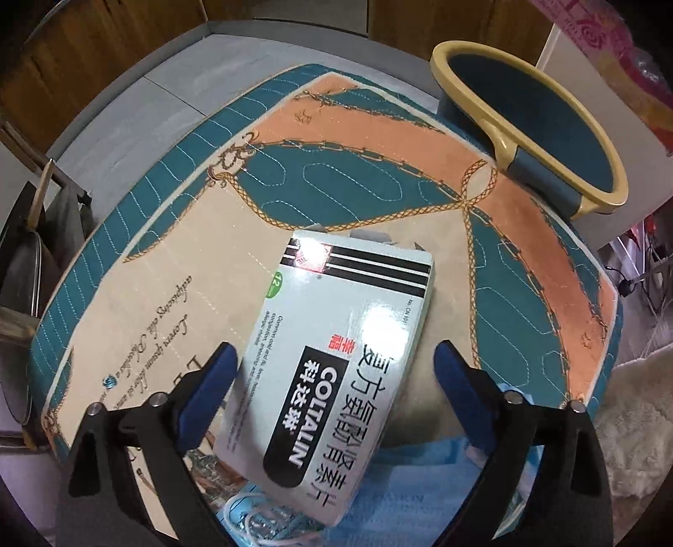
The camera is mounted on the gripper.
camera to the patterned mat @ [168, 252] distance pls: Depth: 14.5cm.
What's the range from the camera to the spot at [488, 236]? That's 13.7cm.
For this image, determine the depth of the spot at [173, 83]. Close to 62.7cm.
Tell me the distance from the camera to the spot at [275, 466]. Depth: 8.6cm.
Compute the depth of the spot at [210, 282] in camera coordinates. The camera is 13.9cm from the spot at [210, 282].
